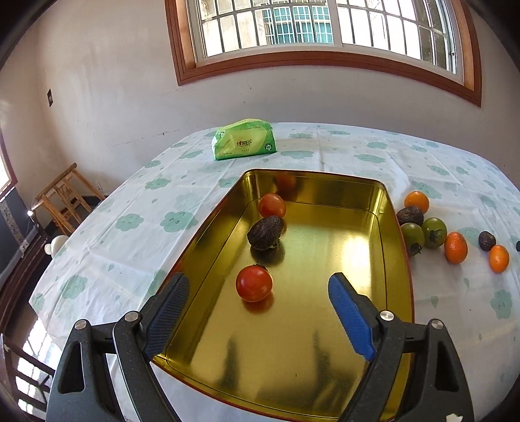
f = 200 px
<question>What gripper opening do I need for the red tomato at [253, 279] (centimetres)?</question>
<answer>3 centimeters.</answer>
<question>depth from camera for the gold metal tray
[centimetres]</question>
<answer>13 centimeters.</answer>
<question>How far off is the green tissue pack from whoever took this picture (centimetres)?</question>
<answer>39 centimeters.</answer>
